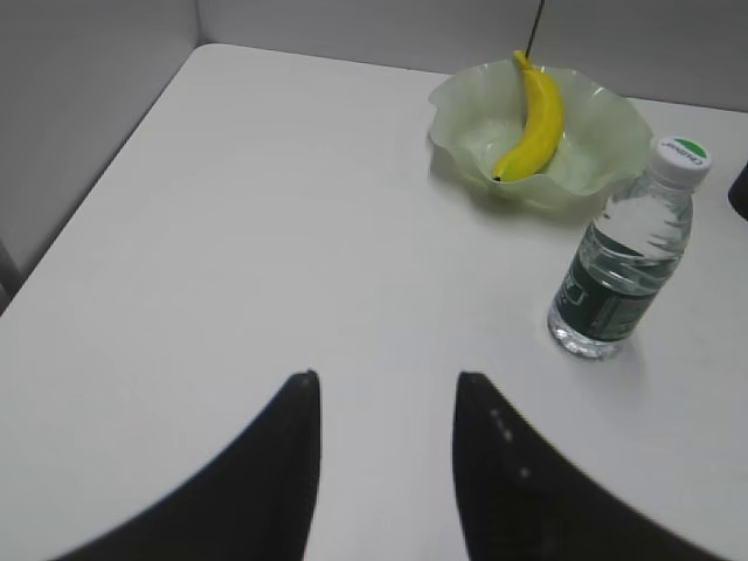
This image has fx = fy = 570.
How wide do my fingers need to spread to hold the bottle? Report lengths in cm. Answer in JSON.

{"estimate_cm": 5.8}

